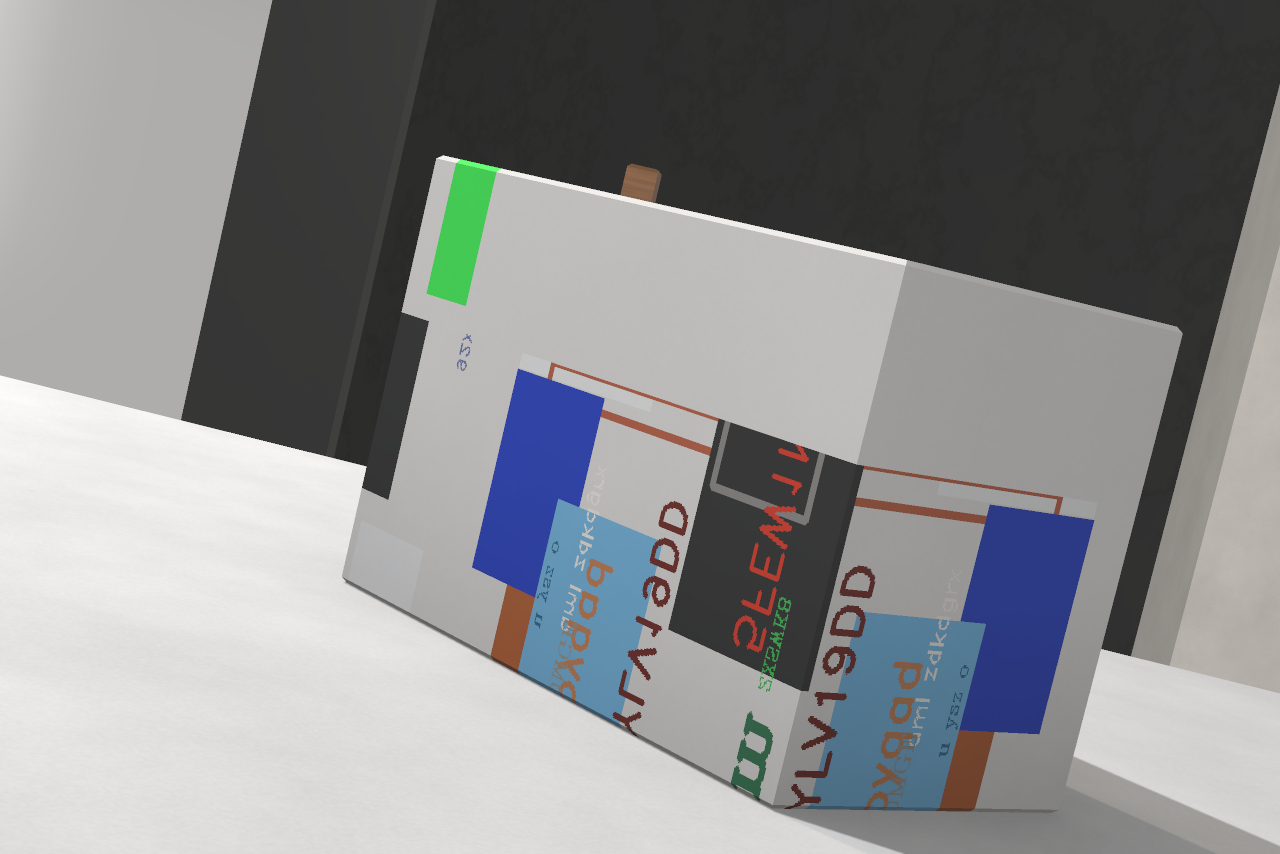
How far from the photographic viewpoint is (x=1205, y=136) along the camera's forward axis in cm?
332.5

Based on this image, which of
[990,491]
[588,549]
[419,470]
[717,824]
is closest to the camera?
[717,824]

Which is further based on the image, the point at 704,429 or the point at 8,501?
the point at 8,501

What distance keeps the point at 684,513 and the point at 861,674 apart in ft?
0.123

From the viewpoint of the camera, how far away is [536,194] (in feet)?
1.220

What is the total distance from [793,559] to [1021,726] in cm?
5.3

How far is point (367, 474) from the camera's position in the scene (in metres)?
0.401

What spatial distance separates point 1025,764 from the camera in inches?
13.53

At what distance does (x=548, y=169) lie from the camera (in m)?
4.632

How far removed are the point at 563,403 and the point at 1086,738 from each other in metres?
0.132

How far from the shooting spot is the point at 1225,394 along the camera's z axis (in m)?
1.580

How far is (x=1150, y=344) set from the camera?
340 millimetres

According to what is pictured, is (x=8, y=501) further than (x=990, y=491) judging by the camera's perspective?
Yes

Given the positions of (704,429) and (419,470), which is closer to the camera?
(704,429)

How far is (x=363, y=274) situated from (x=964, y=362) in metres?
3.165

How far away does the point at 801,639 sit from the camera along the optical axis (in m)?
0.311

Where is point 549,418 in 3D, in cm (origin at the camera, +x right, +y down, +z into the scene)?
(-1.5, -0.1, 36.1)

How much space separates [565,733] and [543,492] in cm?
4.8

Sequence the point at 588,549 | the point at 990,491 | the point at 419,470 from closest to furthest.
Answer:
the point at 990,491 < the point at 588,549 < the point at 419,470

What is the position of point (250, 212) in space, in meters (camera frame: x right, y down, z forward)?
(-0.606, -0.334, 3.447)

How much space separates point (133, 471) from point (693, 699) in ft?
0.610

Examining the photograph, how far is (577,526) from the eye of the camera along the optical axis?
0.352 meters

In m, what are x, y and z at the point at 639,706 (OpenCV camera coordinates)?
(0.000, 0.042, 0.336)
